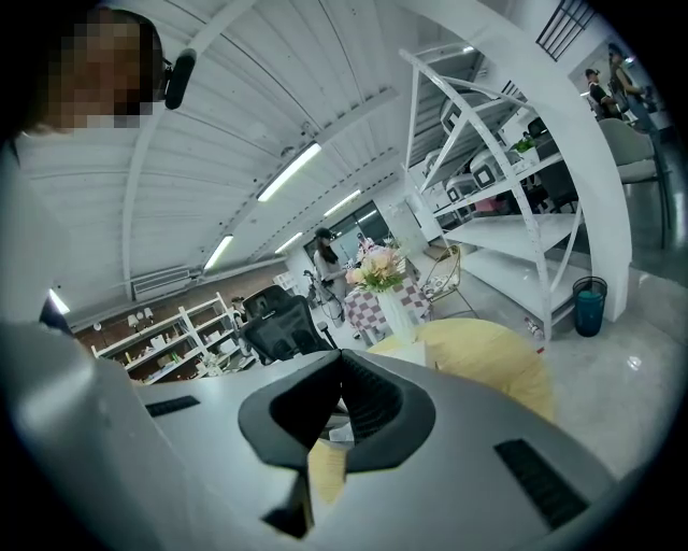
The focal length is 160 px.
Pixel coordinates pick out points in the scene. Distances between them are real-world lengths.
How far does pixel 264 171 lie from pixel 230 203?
2.740 ft

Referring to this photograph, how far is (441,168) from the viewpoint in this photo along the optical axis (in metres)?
1.392

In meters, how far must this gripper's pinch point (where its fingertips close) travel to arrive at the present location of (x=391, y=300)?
0.413

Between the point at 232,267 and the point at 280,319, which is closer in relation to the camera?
the point at 280,319

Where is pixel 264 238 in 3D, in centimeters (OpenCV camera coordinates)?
(-235.6, -97.9, 451.2)

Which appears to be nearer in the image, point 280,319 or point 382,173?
point 280,319

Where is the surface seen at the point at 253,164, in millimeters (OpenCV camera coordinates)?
(-1289, -1519, 1881)

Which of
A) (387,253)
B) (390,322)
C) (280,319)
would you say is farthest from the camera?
(280,319)

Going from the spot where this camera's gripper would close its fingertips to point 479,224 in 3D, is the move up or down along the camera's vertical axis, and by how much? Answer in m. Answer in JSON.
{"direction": "up", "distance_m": 0.650}

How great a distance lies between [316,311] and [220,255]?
2.933 meters

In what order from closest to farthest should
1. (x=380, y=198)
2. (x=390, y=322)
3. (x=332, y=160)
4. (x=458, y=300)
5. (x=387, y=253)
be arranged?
(x=387, y=253), (x=390, y=322), (x=458, y=300), (x=332, y=160), (x=380, y=198)

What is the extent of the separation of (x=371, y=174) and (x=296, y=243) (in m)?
2.906

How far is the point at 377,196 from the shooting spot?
502.1cm

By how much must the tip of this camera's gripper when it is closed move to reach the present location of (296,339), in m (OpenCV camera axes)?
(-0.350, 0.456, 1.024)

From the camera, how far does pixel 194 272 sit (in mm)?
3162

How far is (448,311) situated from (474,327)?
1.539 metres

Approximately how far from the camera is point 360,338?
7.165 ft

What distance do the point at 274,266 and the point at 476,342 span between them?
5.872 m

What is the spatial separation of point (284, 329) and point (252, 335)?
0.232 m

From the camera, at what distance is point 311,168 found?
2.738 m

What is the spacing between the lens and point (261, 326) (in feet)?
3.343

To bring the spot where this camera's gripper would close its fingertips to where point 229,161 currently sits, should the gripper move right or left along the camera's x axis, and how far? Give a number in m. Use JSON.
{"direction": "left", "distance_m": 1.465}

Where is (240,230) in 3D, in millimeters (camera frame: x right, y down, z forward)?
(-2364, -920, 3280)

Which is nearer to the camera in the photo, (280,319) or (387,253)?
(387,253)

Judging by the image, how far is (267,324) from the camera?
40.51 inches

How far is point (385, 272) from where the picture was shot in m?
0.444

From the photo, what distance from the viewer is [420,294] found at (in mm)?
1191
